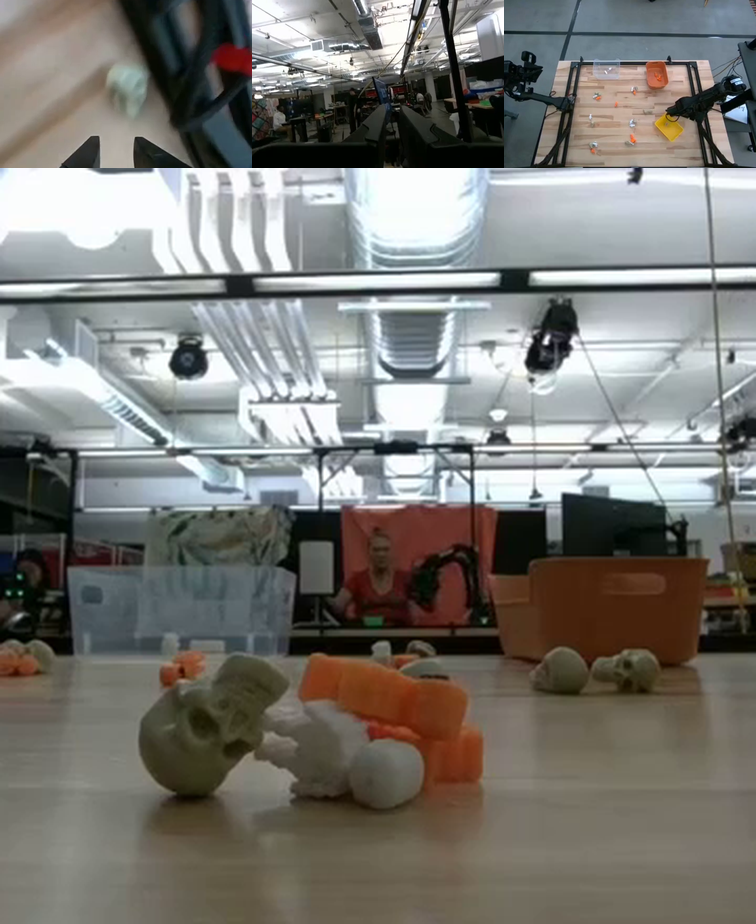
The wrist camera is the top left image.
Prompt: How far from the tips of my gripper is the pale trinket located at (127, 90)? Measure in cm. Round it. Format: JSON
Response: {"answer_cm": 4}

